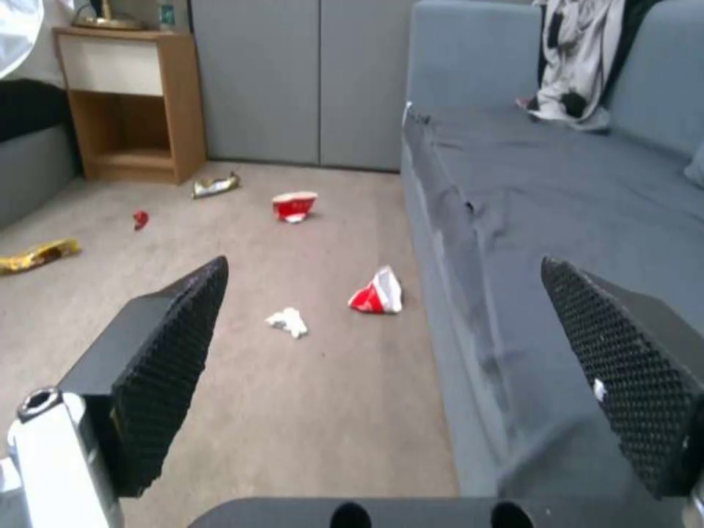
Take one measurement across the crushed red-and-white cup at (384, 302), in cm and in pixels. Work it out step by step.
Actual span ≈ 9.4 cm
Opposite edges: (368, 284), (394, 313)
Apparent span = √((394 − 368)² + (313 − 284)²) = 39 px
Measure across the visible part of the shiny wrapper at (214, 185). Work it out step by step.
Actual span ≈ 18.4 cm
Opposite edges: (193, 190), (239, 180)
Apparent span = √((239 − 193)² + (190 − 180)²) = 47 px
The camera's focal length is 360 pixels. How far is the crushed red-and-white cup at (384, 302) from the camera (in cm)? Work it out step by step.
Distance from the camera = focal length × actual span ÷ apparent span = 360 × 9.4 ÷ 39 = 86.8 cm
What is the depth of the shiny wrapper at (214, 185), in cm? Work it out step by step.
Distance from the camera = focal length × actual span ÷ apparent span = 360 × 18.4 ÷ 47 = 140.9 cm
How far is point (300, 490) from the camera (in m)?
0.54
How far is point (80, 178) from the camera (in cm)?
147.7
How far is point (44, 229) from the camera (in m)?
1.15
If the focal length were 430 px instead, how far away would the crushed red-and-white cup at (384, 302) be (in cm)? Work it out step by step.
Distance from the camera = focal length × actual span ÷ apparent span = 430 × 9.4 ÷ 39 = 103.6 cm
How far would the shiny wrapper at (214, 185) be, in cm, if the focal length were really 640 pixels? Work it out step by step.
Distance from the camera = focal length × actual span ÷ apparent span = 640 × 18.4 ÷ 47 = 250.6 cm
